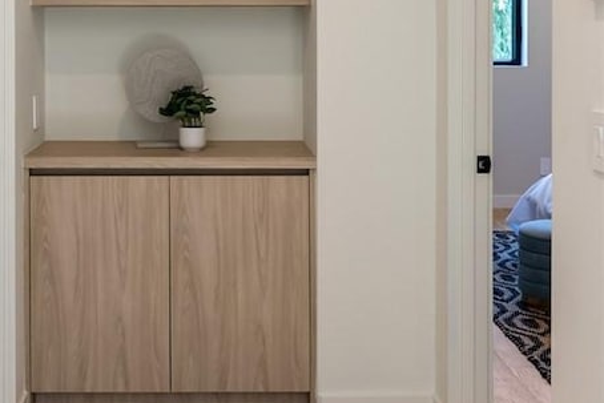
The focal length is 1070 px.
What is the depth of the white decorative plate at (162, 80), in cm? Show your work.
Edge pixels: (160, 42), (160, 122)
Real size ≈ 29.5 cm
Apparent size = 122 − 42 = 80 px
Depth = focal length × real size ÷ apparent size = 1070 × 29.5 ÷ 80 = 394.6 cm
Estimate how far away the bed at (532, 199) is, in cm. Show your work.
Edge pixels: (552, 178), (506, 224)
Real size ≈ 33.8 cm
Apparent size = √((552 − 506)² + (224 − 178)²) = 65 px
Depth = focal length × real size ÷ apparent size = 1070 × 33.8 ÷ 65 = 556.4 cm
